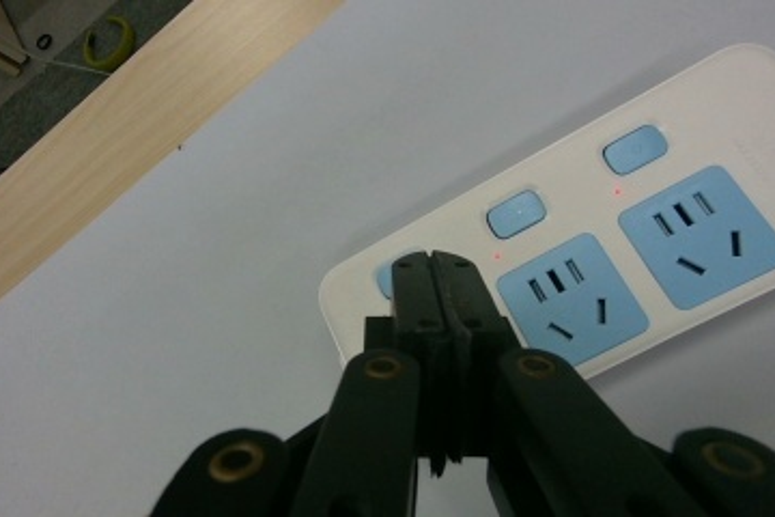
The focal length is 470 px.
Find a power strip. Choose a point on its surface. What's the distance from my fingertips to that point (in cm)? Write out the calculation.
Where the fingertips would meet: pixel (431, 290), depth ≈ 11.4 cm
Power strip: pixel (672, 210), depth ≈ 14.0 cm
Ahead = object depth - fingertip depth = 14.0 - 11.4 = 2.6 cm
Right of the fingertips ≈ 7.5 cm
Down from the fingertips ≈ -2.2 cm
Straight-line distance = √(ahead² + right² + down²) = √(2.6² + 7.5² + (-2.2)²) = 8.2 cm
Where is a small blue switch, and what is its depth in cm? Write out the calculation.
Position in the image: (640, 145)
Edge pixels: (608, 165), (661, 136)
Span in the image = √((661 - 608)² + (165 - 136)²) = 60 px
Physical span ≈ 1.8 cm
Depth = focal length · physical span / span in the image = 470 · 1.8 / 60 = 14.1 cm
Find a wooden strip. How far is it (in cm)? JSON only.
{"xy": [224, 39], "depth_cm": 27.5}
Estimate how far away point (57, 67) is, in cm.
141.8
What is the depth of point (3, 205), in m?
0.296
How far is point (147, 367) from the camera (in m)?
0.214
